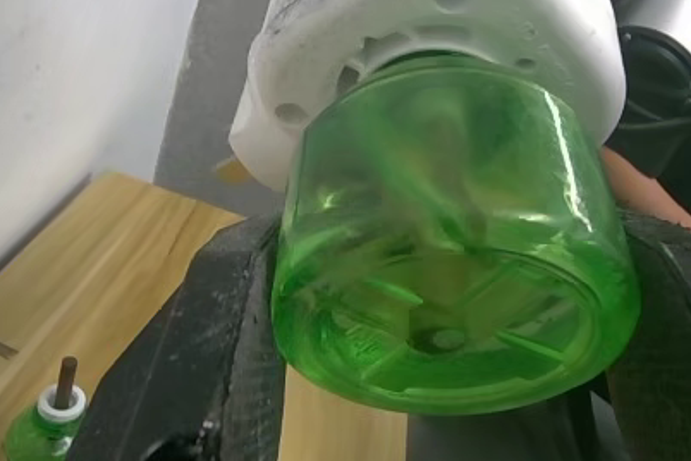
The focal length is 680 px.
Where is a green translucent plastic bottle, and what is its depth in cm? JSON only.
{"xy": [456, 270], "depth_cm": 7.4}
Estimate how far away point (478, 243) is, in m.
0.070
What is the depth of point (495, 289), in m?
0.076
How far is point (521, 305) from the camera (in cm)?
7.8
